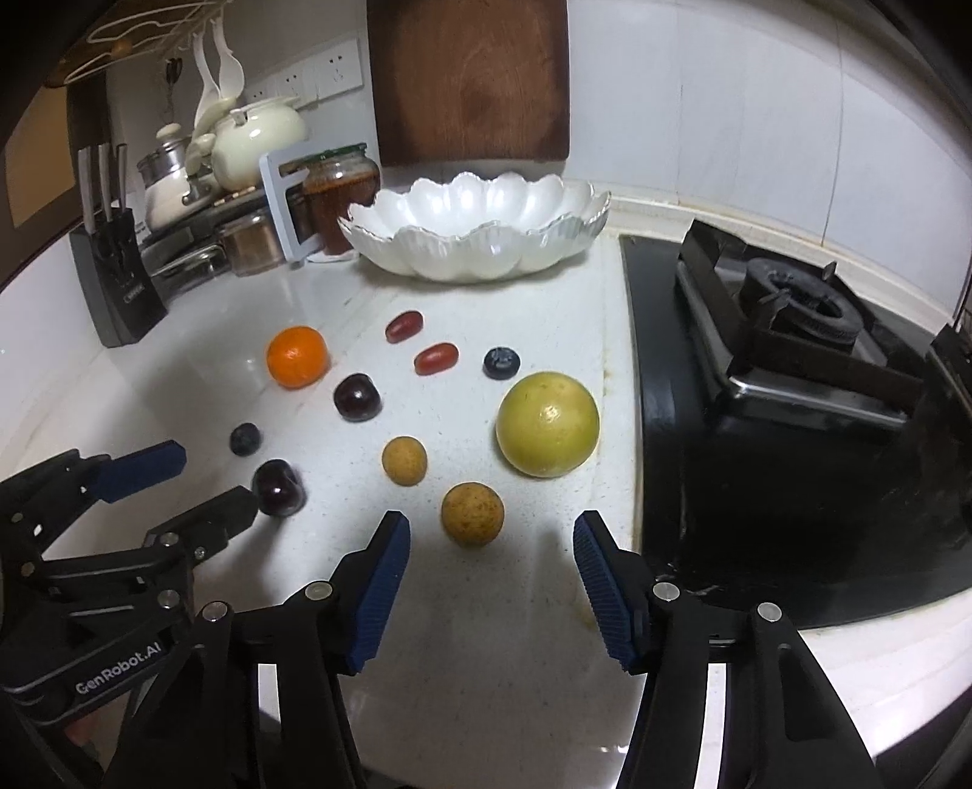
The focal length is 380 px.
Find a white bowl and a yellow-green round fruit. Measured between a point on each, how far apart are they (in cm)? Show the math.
White bowl: at (454, 244), depth: about 26.1 cm
Yellow-green round fruit: at (548, 423), depth: about 15.4 cm
Offset across the image: about 14.2 cm
Depth offset = 26.1 - 15.4 = 10.7 cm
Straight-line distance = sqrt(offset across the image^2 + depth offset^2) = sqrt(14.2^2 + 10.7^2) = 17.8 cm
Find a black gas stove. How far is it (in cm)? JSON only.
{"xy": [808, 425], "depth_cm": 18.1}
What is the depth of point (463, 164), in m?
0.448
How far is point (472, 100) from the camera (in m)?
0.353
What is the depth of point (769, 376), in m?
0.190
